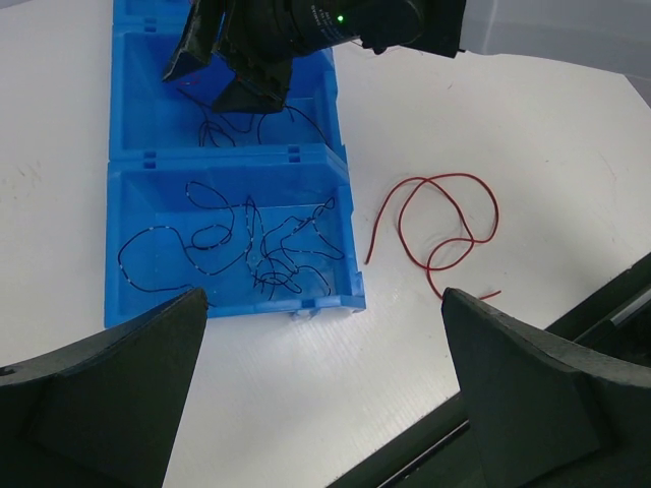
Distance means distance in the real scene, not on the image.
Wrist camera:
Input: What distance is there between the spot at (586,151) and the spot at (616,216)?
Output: About 102 millimetres.
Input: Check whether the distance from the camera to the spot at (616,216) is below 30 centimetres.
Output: No.
